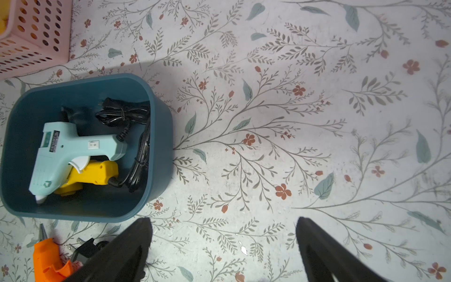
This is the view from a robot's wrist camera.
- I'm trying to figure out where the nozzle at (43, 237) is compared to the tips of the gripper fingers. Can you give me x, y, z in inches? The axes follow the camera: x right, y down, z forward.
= (-12.5, 4.4, 7.1)
